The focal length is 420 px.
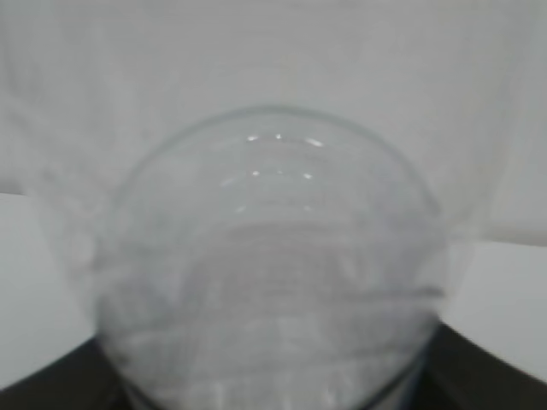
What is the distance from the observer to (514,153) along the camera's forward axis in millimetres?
280

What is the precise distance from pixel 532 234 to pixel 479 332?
0.342 ft

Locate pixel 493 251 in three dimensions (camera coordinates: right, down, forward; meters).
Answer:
(0.156, 0.044, 0.303)

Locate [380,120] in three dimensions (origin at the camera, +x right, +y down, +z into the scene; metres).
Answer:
(0.072, -0.048, 0.288)

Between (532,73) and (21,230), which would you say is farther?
(21,230)

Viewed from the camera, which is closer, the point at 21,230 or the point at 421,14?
the point at 421,14

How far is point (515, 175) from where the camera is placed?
28.9 cm

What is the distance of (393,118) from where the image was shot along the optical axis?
0.934ft

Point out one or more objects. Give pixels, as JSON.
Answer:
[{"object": "blurred clear curved wall", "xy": [274, 273]}]

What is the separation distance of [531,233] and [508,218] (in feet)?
0.068

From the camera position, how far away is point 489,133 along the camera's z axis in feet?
0.907

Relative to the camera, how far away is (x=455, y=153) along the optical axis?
0.290 metres

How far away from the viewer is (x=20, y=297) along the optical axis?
28.7cm

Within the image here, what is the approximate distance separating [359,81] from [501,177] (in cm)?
12.0

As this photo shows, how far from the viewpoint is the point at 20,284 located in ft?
0.974

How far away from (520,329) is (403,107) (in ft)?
0.501

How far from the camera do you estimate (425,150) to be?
0.293m
